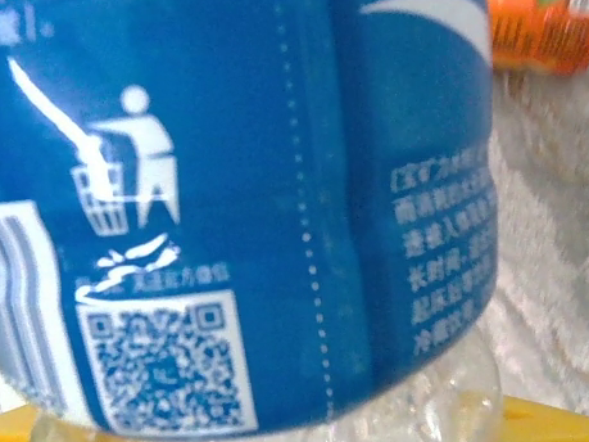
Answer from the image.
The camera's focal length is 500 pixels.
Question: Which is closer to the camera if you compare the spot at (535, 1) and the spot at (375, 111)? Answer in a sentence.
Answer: Checking the spot at (535, 1) against the spot at (375, 111), the one with less depth is the spot at (375, 111).

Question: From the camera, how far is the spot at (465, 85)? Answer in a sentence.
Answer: Seen from the camera, the spot at (465, 85) lies at a depth of 2.6 inches.

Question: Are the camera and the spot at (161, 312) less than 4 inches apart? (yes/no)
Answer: Yes

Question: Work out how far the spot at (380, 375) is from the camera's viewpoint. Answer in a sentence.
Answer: The distance between the lens and the spot at (380, 375) is 2.3 inches.

